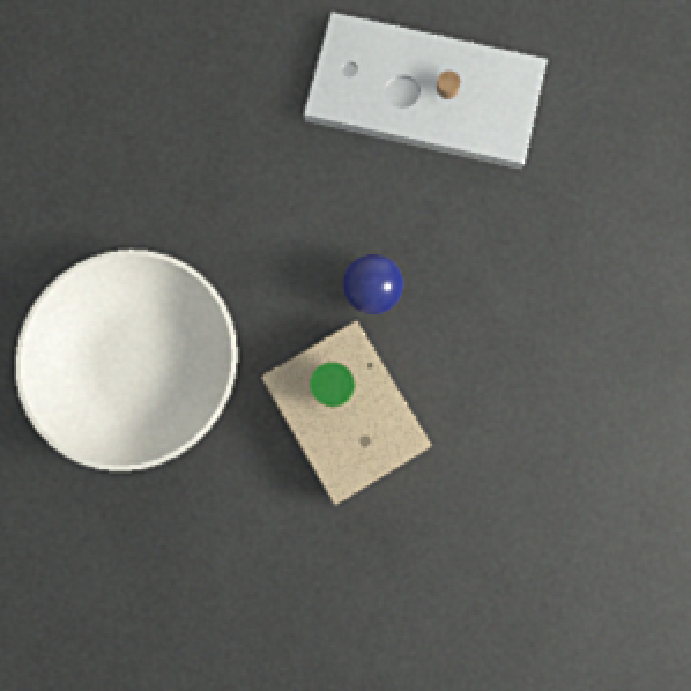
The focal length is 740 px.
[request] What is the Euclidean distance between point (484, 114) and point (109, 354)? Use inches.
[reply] 12 in
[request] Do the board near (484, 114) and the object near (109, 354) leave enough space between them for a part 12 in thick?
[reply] No
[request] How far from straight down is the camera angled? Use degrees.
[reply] 7°
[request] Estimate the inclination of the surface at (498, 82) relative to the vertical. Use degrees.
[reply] 90°
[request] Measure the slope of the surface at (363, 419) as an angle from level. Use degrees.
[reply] 0°
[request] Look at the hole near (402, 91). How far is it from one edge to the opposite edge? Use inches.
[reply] 1 in
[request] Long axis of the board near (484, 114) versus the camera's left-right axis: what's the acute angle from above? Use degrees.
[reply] 14°
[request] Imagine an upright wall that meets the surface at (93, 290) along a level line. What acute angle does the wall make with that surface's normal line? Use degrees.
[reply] 44°
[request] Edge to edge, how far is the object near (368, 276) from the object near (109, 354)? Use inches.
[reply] 3 in
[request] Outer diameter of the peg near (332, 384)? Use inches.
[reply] 1 in
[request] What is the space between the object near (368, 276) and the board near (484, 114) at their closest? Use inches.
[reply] 3 in
